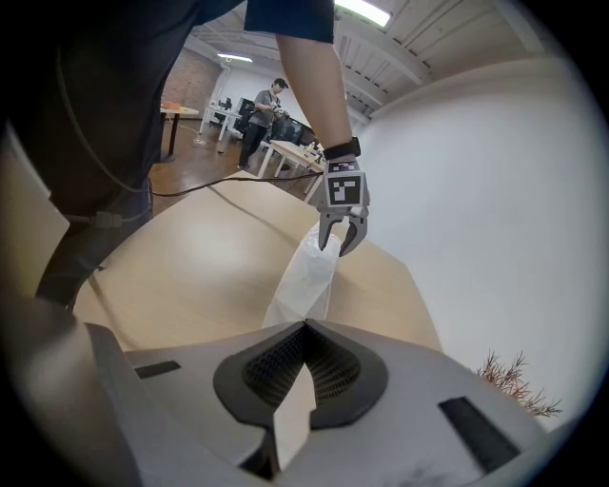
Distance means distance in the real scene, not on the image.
How far do you reckon point (394, 213) is from point (200, 130)? Tell me briefly.
Straight line: 4.61 metres.
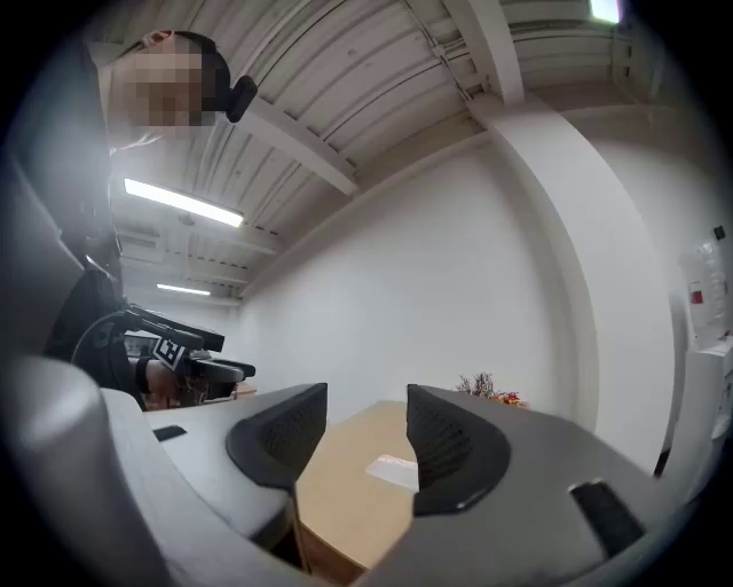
How far do you reckon point (494, 370) is from point (357, 222)? Tell me briefly.
Straight line: 1.79 metres.
